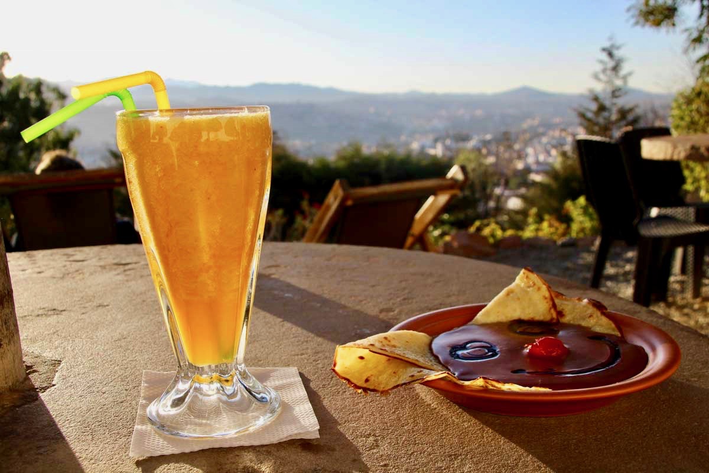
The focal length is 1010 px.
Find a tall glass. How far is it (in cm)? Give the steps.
Location: (204, 253)
Edges: (192, 109), (215, 433)
Size in pixels = sqrt((215 - 192)**2 + (433 - 109)**2) = 325 px
True size ~ 20.0 cm
Depth = focal length * true size / size in pixels = 1010 * 20.0 / 325 = 62.2 cm
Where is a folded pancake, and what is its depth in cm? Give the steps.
Location: (425, 366)
Edges: (338, 374), (602, 304)
Size in pixels = sqrt((602 - 338)**2 + (374 - 304)**2) = 273 px
True size ~ 16.9 cm
Depth = focal length * true size / size in pixels = 1010 * 16.9 / 273 = 62.5 cm
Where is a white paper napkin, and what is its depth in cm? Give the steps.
Location: (270, 433)
Edges: (134, 428), (311, 407)
Size in pixels = sqrt((311 - 134)**2 + (428 - 407)**2) = 178 px
True size ~ 10.6 cm
Depth = focal length * true size / size in pixels = 1010 * 10.6 / 178 = 60.1 cm
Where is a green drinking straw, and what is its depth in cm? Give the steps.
Location: (74, 111)
Edges: (21, 132), (129, 93)
Size in pixels = sqrt((129 - 21)**2 + (132 - 93)**2) = 115 px
True size ~ 6.8 cm
Depth = focal length * true size / size in pixels = 1010 * 6.8 / 115 = 59.7 cm
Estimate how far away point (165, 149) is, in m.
0.608
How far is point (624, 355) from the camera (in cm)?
62.6
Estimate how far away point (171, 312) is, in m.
0.649
